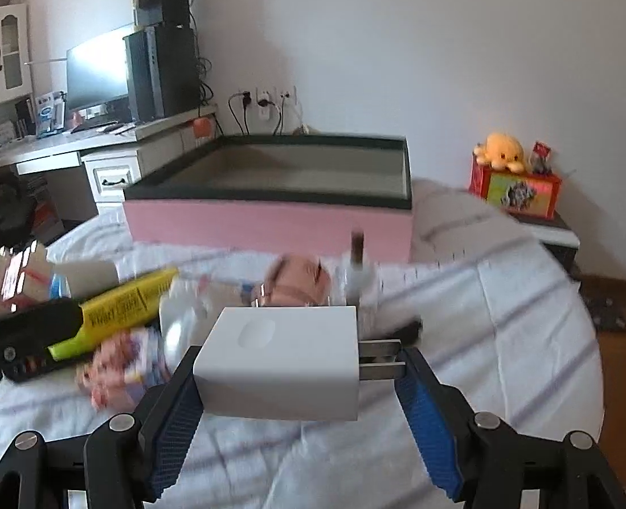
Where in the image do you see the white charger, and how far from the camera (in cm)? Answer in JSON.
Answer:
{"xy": [280, 358], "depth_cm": 9.8}

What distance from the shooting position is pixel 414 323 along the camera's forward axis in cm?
20.5

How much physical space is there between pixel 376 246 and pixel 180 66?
1.281 meters

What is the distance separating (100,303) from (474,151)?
4.120 ft

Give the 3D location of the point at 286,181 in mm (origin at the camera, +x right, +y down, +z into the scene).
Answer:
(-34, -97, 460)

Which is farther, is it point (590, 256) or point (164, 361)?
point (590, 256)

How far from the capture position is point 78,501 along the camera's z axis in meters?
0.105

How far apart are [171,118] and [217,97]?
34.1 centimetres

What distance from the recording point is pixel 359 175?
0.474m

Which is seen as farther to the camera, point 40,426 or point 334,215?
point 334,215

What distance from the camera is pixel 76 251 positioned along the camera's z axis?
317 millimetres

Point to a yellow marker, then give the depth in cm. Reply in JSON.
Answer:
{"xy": [121, 307], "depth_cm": 19.2}

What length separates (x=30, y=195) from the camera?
167.6cm

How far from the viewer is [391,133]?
4.280ft

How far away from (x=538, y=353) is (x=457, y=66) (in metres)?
1.269

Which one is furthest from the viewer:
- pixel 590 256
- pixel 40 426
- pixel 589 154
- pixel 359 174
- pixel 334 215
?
pixel 590 256

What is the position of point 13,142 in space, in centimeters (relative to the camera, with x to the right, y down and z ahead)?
(-195.2, -76.1, 158.9)

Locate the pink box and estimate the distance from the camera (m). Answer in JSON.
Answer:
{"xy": [274, 219], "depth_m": 0.291}

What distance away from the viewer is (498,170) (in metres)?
1.070

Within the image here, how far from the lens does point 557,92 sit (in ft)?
3.369
